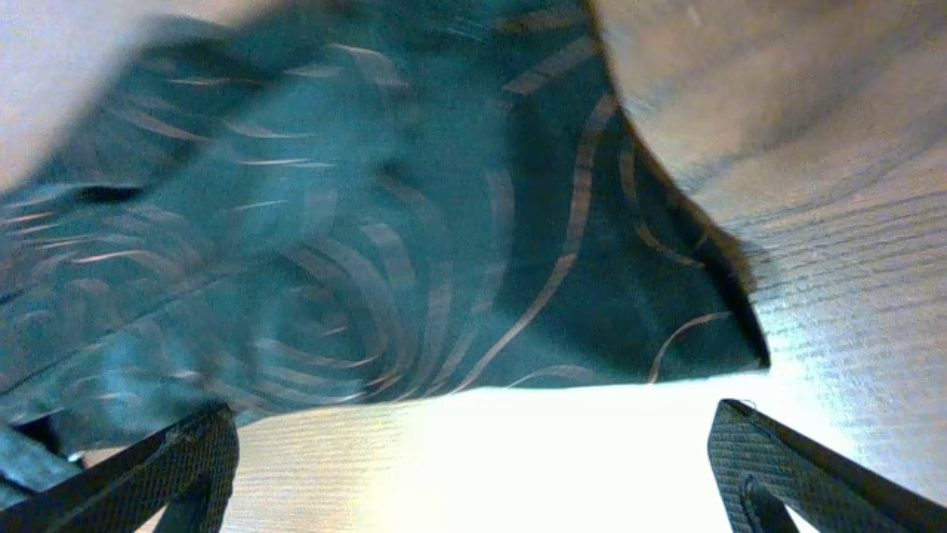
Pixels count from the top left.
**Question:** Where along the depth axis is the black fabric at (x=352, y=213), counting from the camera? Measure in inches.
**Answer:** 6.7

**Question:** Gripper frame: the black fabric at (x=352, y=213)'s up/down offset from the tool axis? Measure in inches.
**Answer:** up: 0.7

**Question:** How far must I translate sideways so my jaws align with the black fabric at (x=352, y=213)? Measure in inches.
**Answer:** left: 1.6

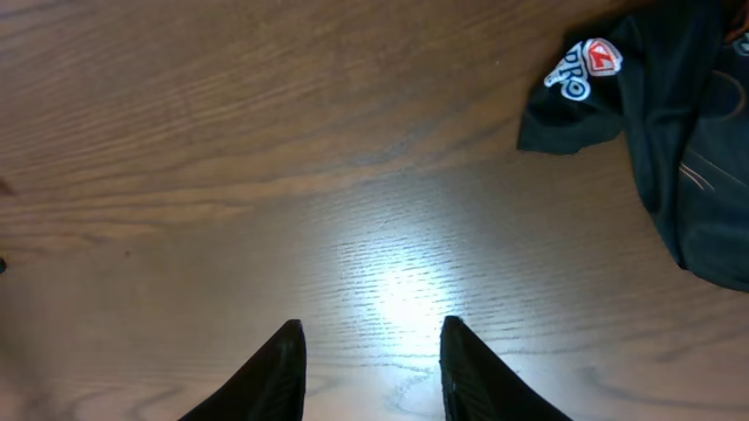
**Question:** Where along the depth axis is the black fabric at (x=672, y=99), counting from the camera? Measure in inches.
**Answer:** 8.2

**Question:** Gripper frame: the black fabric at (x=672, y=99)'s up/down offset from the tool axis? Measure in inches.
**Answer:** up: 1.6

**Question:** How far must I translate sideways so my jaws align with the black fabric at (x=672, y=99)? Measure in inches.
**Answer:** right: 6.5

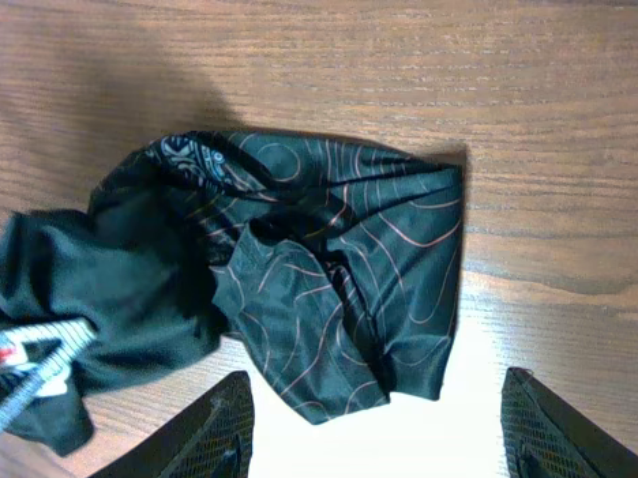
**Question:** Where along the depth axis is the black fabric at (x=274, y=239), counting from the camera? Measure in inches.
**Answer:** 12.5

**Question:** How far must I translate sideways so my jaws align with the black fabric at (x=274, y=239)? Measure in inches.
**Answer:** left: 2.9

